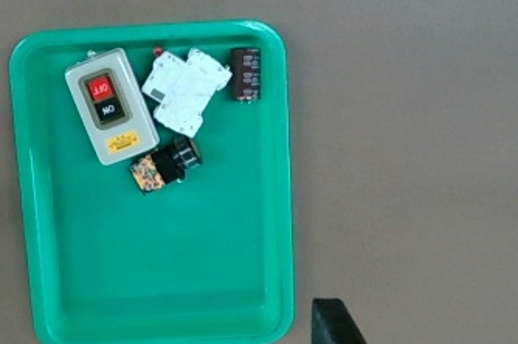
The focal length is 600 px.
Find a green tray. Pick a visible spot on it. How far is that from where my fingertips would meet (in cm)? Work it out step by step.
Where the fingertips would meet: at (137, 312), depth ≈ 16.4 cm
Green tray: at (44, 332), depth ≈ 60.5 cm
Ahead = object depth − fingertip depth = 60.5 − 16.4 = 44.1 cm
Right of the fingertips ≈ -12.2 cm
Down from the fingertips ≈ 18.7 cm
Straight-line distance = √(ahead² + right² + down²) = √(44.1² + (-12.2)² + 18.7²) = 49.4 cm
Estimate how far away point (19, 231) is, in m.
0.620
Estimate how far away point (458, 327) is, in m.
0.638
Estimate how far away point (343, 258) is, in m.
0.625
